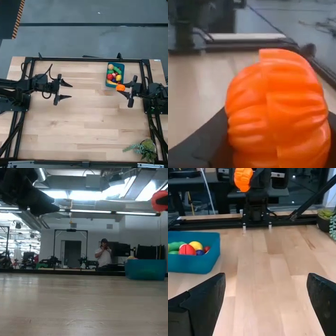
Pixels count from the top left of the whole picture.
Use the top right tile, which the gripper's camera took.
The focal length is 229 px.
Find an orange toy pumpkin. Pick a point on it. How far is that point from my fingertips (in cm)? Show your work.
Where the fingertips would meet: pixel (276, 118), depth ≈ 10.9 cm
Orange toy pumpkin: pixel (278, 121), depth ≈ 7.9 cm
Forward = object depth - fingertip depth = 7.9 - 10.9 = -3.0 cm
Right of the fingertips ≈ -0.3 cm
Down from the fingertips ≈ -0.4 cm
Distance = sqrt(forward^2 + right^2 + down^2) = sqrt((-3.0)^2 + (-0.3)^2 + (-0.4)^2) = 3.0 cm
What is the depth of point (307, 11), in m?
4.621
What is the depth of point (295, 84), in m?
0.086
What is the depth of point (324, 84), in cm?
60.8
